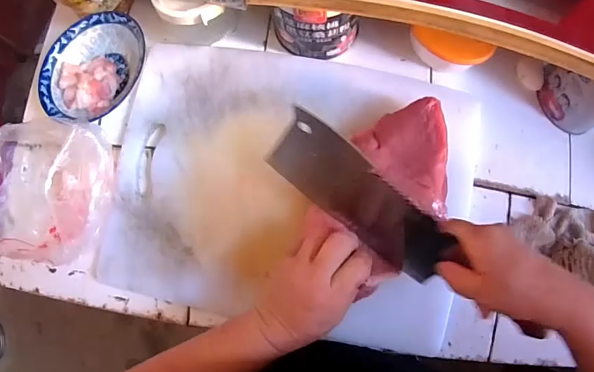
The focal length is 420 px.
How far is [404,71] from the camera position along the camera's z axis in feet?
1.578

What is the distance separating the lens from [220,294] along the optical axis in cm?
43.7

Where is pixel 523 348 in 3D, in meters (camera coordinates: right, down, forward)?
(0.276, 0.182, 0.422)

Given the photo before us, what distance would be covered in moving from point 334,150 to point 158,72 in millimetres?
259

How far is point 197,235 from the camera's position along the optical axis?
0.438 m

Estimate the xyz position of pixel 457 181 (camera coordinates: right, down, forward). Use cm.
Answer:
(18.2, -1.0, 45.5)

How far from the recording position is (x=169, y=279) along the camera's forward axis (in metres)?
0.436

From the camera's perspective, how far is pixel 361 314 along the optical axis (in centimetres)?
41.0

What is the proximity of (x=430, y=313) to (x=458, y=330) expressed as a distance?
2.09 inches

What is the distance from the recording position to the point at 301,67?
1.569ft

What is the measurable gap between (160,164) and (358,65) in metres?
0.256

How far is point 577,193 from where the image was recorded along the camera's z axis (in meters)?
0.456

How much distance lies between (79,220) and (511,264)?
430 mm

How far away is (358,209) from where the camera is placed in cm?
39.3

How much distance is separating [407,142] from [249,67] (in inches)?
7.96

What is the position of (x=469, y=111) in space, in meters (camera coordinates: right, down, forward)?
(0.206, -0.094, 0.470)

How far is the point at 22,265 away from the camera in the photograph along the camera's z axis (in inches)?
18.31
